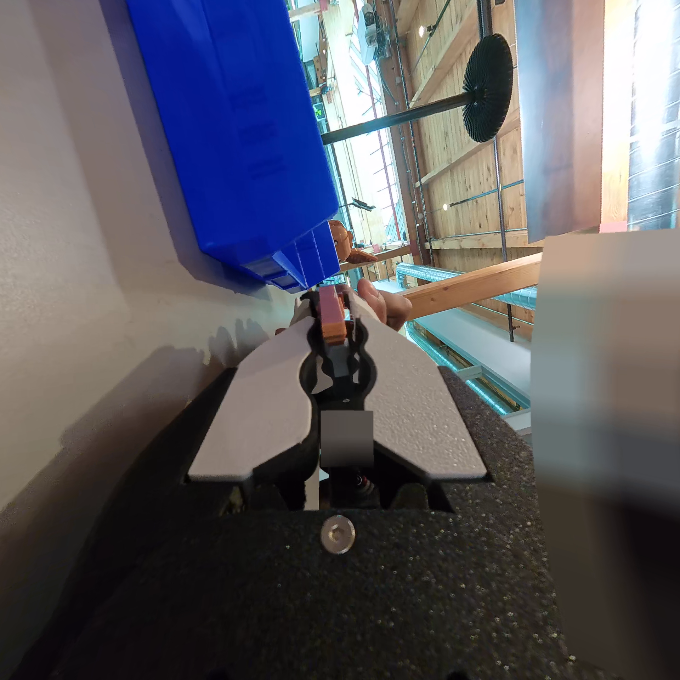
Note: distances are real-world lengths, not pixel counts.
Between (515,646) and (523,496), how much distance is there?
27 millimetres

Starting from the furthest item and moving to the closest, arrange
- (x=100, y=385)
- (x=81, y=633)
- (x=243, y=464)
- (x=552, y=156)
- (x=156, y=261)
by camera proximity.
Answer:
(x=552, y=156)
(x=156, y=261)
(x=100, y=385)
(x=243, y=464)
(x=81, y=633)

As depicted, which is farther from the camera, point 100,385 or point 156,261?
point 156,261

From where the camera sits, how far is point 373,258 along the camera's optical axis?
556mm

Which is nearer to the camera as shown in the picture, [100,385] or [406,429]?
[406,429]

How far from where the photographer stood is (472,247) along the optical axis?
4370mm

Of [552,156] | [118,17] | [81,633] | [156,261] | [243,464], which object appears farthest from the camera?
[552,156]

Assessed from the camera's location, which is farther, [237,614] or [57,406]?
[57,406]

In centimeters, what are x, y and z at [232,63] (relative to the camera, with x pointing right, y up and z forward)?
(-7.1, 18.2, 18.8)

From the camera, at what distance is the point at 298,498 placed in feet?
0.637

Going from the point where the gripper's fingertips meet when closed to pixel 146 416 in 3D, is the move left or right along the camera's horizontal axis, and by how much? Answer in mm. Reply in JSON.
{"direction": "left", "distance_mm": 75}

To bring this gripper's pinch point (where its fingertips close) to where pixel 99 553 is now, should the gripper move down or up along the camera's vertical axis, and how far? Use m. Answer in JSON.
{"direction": "down", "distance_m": 0.047}

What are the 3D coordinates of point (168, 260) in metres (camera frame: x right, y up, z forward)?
(-0.095, 0.044, 0.158)

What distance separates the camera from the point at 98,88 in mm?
139

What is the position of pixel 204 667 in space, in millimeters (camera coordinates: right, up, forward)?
(-18, -43, 37)

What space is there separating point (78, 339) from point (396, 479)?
0.349 ft

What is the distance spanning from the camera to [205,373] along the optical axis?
16.5 centimetres

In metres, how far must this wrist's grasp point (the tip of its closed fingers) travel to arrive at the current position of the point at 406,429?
0.080

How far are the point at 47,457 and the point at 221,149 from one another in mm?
200

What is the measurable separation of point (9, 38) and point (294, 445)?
0.166 meters

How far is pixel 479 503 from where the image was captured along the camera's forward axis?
0.190 feet

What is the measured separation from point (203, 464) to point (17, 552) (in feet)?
0.148

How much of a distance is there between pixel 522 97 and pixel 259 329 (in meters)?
2.411

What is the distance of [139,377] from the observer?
0.372 feet

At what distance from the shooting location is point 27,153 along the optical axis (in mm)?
92

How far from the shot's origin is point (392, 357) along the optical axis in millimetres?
99

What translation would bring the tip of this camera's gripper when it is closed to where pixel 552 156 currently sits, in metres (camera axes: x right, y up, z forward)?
(1.395, 1.199, 1.730)
